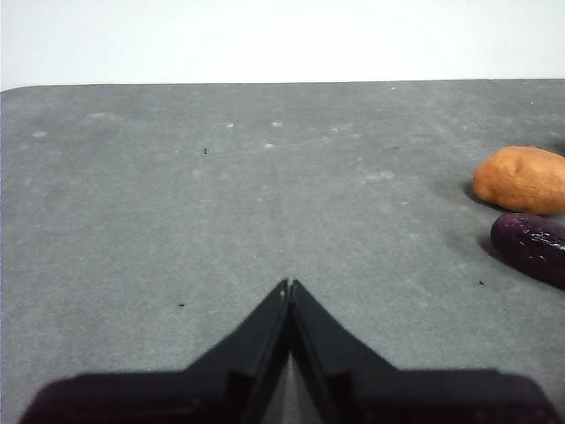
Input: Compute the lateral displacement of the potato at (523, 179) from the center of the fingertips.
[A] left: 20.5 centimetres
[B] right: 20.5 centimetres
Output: B
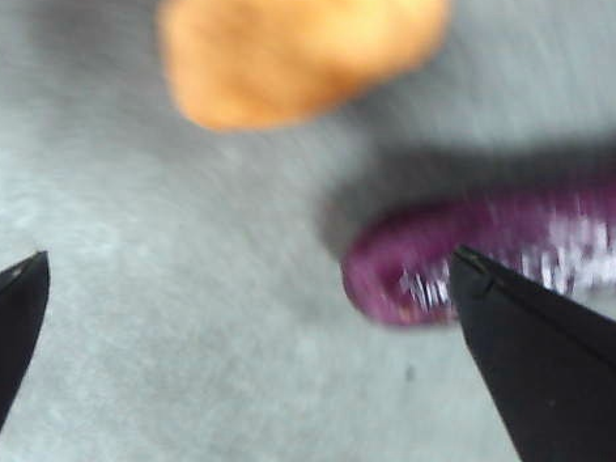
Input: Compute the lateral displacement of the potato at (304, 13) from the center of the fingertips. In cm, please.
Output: Right: 1.5 centimetres
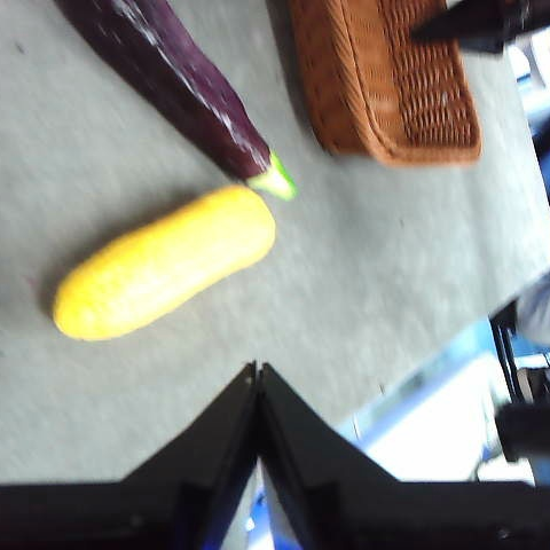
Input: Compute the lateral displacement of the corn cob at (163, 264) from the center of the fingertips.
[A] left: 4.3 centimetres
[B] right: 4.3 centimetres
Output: A
